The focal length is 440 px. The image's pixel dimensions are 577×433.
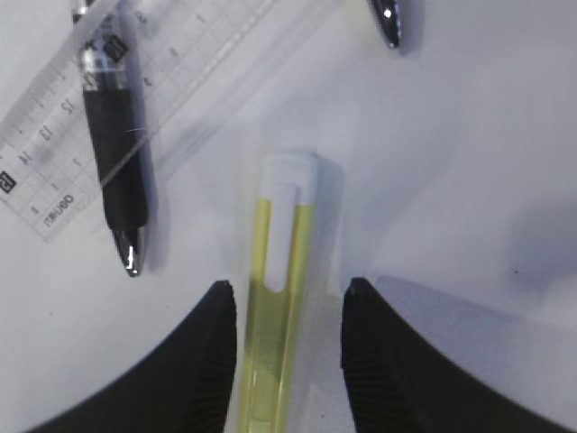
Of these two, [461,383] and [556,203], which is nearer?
[461,383]

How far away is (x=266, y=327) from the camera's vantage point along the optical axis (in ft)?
0.410

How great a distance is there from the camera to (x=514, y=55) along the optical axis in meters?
0.106

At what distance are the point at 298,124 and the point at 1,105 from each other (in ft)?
0.290

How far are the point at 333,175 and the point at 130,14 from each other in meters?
0.064

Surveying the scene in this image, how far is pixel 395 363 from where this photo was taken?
7.8 centimetres

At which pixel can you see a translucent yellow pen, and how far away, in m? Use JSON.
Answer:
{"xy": [274, 316], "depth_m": 0.124}

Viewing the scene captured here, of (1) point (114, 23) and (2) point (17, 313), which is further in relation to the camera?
(2) point (17, 313)

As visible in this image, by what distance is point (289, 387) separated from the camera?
13.4 centimetres

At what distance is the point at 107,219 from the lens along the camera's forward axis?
0.126 metres

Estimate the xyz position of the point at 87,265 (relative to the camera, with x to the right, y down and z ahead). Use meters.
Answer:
(-0.065, 0.021, 0.142)

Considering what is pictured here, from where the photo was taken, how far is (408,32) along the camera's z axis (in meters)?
0.108

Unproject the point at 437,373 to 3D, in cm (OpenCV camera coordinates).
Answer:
(2.5, 2.9, 7.5)

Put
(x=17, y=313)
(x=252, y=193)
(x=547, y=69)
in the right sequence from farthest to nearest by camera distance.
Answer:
(x=17, y=313), (x=252, y=193), (x=547, y=69)

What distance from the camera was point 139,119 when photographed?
11.9 cm

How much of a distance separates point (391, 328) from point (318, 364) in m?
0.055

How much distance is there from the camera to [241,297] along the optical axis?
0.136 meters

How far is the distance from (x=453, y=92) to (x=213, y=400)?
9.0cm
